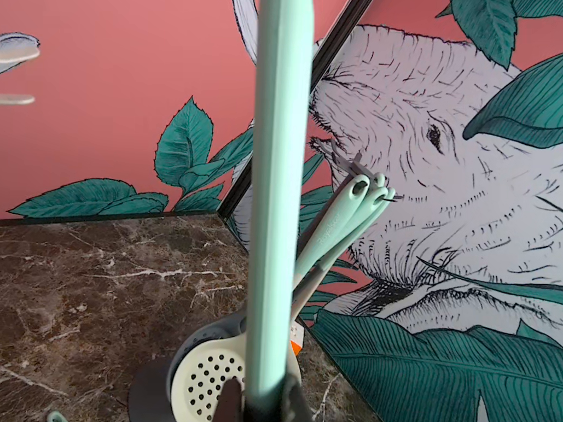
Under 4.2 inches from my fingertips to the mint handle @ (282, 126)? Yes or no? Yes.
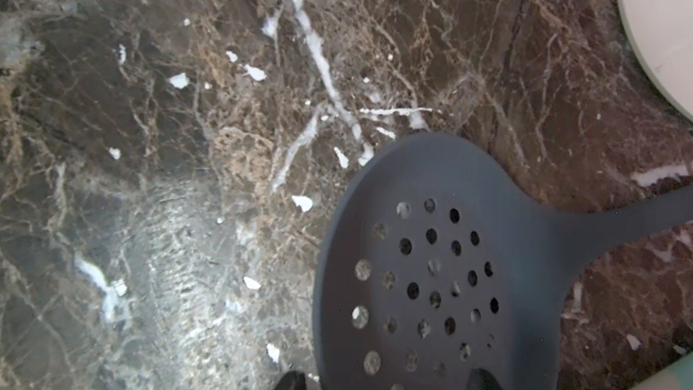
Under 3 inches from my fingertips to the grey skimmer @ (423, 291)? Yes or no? Yes.
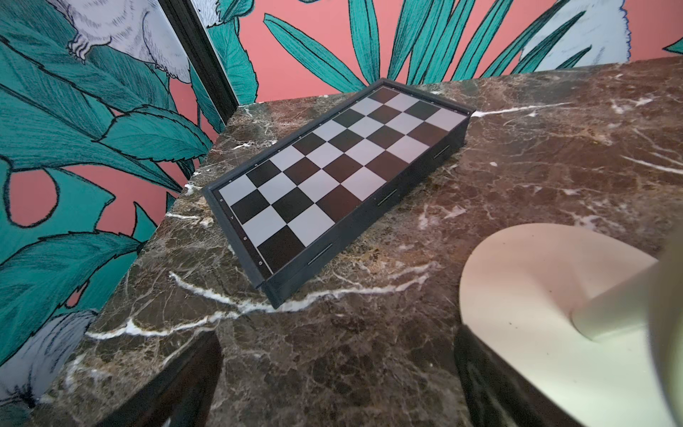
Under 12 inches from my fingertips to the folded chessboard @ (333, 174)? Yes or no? Yes.
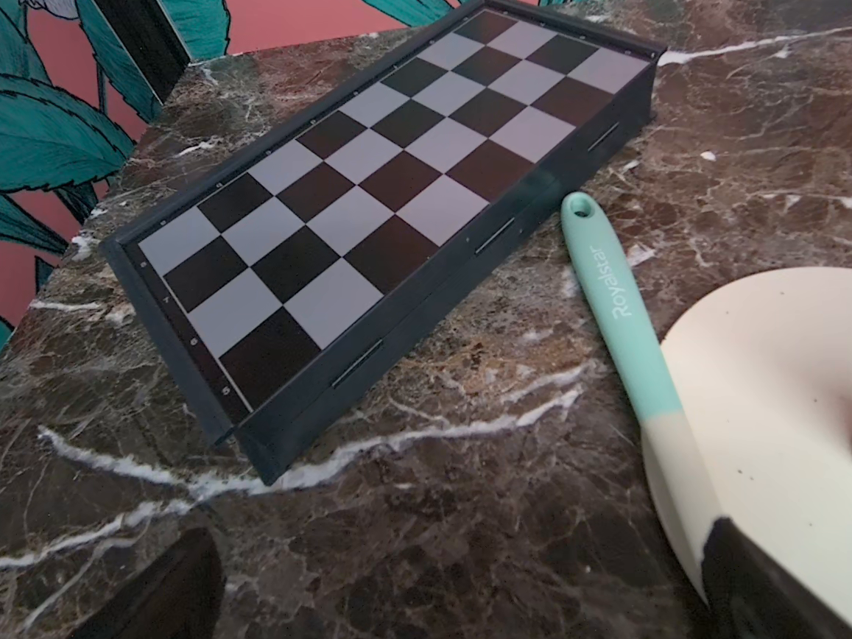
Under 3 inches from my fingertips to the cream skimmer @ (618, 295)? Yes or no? No.
